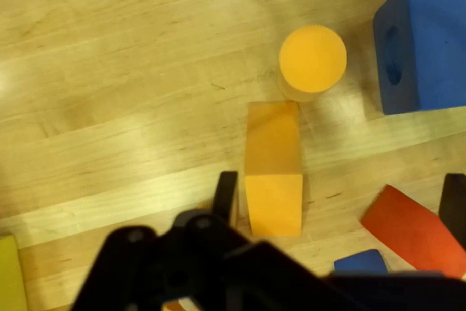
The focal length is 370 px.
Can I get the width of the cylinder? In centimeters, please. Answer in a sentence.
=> The cylinder has a width of 3.8 cm.
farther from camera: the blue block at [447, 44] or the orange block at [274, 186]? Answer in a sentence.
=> Between the blue block at [447, 44] and the orange block at [274, 186], the one lying at greater depth is the orange block.
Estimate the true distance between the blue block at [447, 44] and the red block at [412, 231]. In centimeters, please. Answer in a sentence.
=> A string stretched from the blue block at [447, 44] to the red block at [412, 231] would measure 12.1 cm.
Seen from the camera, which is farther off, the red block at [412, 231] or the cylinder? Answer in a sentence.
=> Checking the red block at [412, 231] against the cylinder, the farther from the camera turns out to be the red block.
